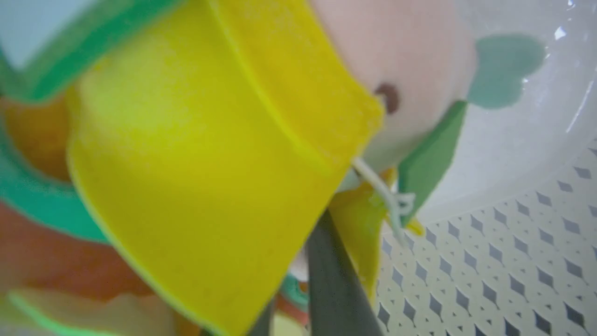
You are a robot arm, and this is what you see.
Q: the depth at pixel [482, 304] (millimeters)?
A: 104
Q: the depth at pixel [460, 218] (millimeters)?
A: 131
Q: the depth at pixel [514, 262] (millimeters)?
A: 107
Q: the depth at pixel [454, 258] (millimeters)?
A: 121
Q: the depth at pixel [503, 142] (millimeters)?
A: 119
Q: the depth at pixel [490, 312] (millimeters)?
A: 101
